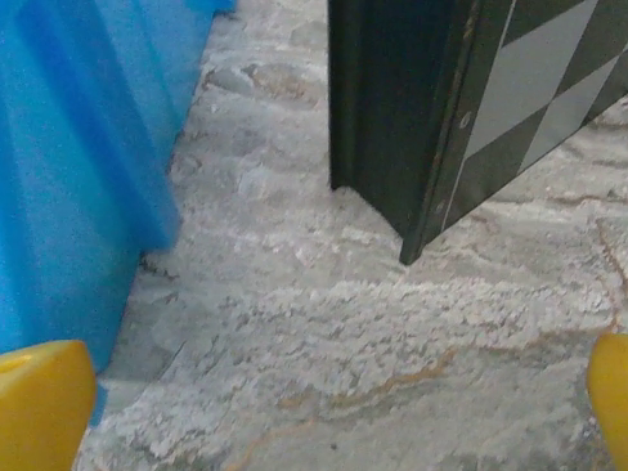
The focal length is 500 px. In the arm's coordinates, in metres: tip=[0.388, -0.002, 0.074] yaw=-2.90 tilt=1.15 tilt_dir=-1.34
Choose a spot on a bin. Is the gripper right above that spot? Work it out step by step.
Bin: at (39, 70)
Going straight down, the gripper lands at: (341, 438)
Gap right in the image ≈ -0.059 m
Gap up in the image ≈ 0.046 m
Image right, in the arm's axes = (cos(yaw), sin(yaw)) = (cos(-2.90), sin(-2.90)) = (-0.971, -0.239)
Image up, in the arm's axes = (-sin(yaw), cos(yaw)) = (0.239, -0.971)
Move = gap right × image right + gap up × image up = -0.059 × (-0.971, -0.239) + 0.046 × (0.239, -0.971) = (0.068, -0.031) m
New position = tip + move = (0.388, -0.002) + (0.068, -0.031) = (0.456, -0.033) m
Distance to move = √(0.068² + (-0.031)²) = 0.075 m
Lined up (within 0.02 m)? 0.075 ≥ 0.02, so no
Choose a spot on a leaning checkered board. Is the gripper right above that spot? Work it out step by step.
Leaning checkered board: at (566, 31)
Going straight down, the gripper lands at: (341, 438)
Gap right in the image ≈ 0.060 m
Gap up in the image ≈ 0.078 m
Image right, in the arm's axes = (cos(yaw), sin(yaw)) = (cos(-2.90), sin(-2.90)) = (-0.971, -0.239)
Image up, in the arm's axes = (-sin(yaw), cos(yaw)) = (0.239, -0.971)
Move = gap right × image right + gap up × image up = 0.060 × (-0.971, -0.239) + 0.078 × (0.239, -0.971) = (-0.040, -0.090) m
New position = tip + move = (0.388, -0.002) + (-0.040, -0.090) = (0.348, -0.092) m
Distance to move = √((-0.040)² + (-0.090)²) = 0.098 m
Lined up (within 0.02 m)? 0.098 ≥ 0.02, so no
